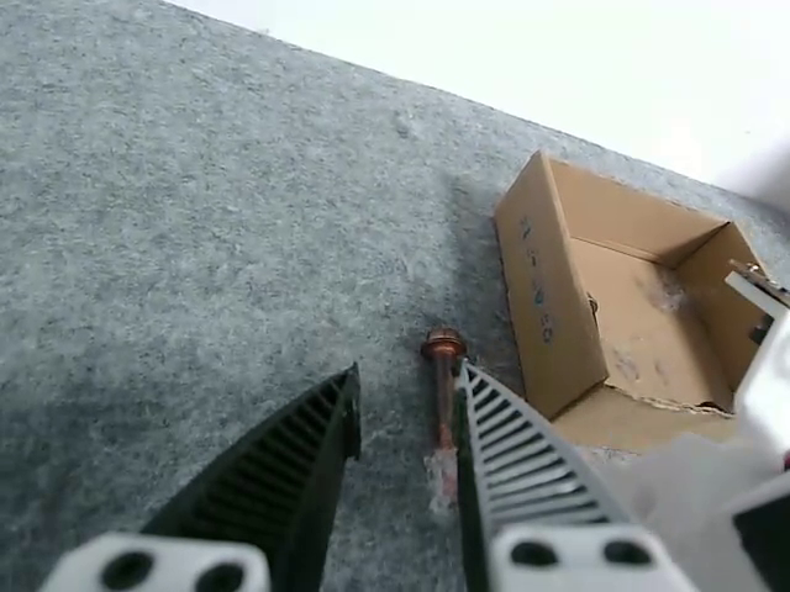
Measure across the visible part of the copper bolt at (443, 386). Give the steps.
Physical size ≈ 5.6 cm
Endpoints: (443, 328), (443, 448)
Apparent size = 448 - 328 = 120 px
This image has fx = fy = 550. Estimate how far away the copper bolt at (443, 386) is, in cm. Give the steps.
Distance from the camera = focal length * physical size / apparent size = 550 * 5.6 / 120 = 25.7 cm
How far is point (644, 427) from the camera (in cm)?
24.7
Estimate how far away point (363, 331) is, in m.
0.258
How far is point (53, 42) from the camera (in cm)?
32.3
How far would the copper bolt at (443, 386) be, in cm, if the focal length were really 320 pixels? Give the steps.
Distance from the camera = focal length * physical size / apparent size = 320 * 5.6 / 120 = 14.9 cm
